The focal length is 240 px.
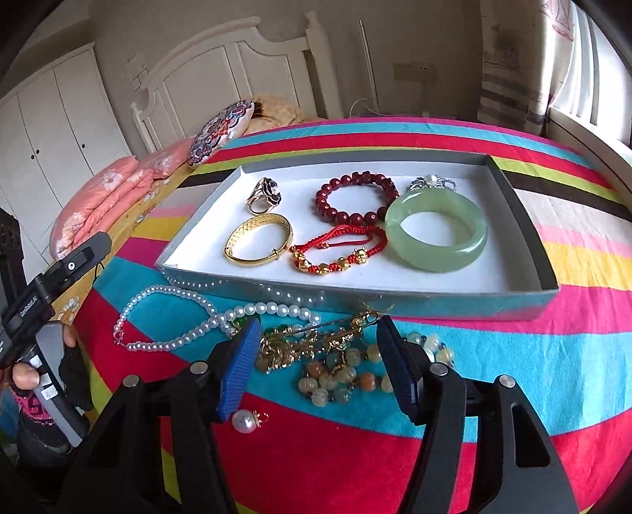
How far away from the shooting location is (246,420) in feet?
0.341

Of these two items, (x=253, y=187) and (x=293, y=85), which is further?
(x=293, y=85)

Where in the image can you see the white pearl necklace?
(189,316)

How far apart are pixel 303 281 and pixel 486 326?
0.416 ft

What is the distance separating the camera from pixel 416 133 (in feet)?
1.092

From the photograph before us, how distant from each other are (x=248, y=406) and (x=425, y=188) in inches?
8.00

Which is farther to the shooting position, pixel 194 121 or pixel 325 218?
pixel 194 121

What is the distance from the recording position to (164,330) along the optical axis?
16.9 cm

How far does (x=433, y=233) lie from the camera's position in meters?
0.175

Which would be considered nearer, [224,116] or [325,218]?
[325,218]

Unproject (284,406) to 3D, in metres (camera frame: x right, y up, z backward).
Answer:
(-0.018, -0.079, -0.116)

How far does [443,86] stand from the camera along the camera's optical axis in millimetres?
742

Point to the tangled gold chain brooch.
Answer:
(312, 344)

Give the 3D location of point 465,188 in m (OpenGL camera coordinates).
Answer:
(0.148, 0.073, -0.204)

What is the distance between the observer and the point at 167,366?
0.145m

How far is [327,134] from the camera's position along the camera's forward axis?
396mm

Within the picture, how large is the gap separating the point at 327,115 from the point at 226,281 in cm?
110.4

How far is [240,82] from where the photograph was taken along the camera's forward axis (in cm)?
96.3

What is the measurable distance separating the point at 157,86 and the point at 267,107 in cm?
94.0
